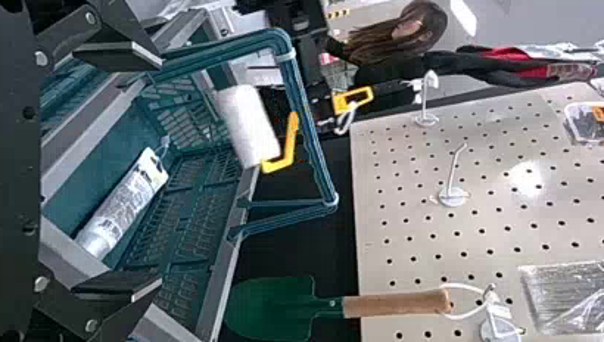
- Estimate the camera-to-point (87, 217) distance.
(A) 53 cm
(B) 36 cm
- B
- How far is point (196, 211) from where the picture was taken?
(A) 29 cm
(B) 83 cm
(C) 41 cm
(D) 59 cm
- C
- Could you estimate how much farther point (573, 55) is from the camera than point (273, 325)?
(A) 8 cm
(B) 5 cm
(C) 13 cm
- C
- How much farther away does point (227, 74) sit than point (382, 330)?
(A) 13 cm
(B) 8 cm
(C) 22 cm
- B
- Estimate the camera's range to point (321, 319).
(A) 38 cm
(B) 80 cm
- A
